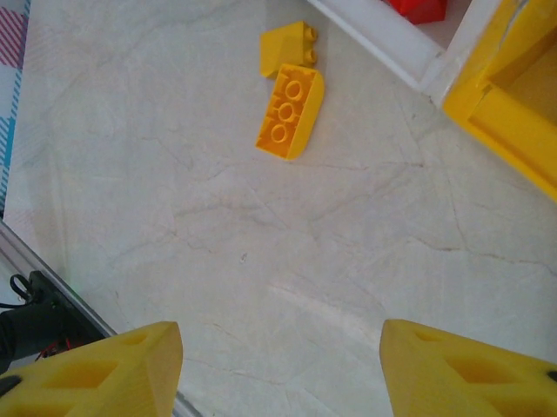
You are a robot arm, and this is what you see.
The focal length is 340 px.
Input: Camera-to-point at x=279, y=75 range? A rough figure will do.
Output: 25 cm.
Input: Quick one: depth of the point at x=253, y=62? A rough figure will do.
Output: 29 cm.
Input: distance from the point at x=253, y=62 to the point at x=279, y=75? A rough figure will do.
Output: 5 cm.
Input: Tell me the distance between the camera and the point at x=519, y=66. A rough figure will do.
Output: 17 cm.
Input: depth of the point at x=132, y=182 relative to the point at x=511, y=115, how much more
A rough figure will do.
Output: 23 cm.
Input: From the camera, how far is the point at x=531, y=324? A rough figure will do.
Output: 18 cm.
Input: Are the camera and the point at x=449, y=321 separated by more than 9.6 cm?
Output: Yes.
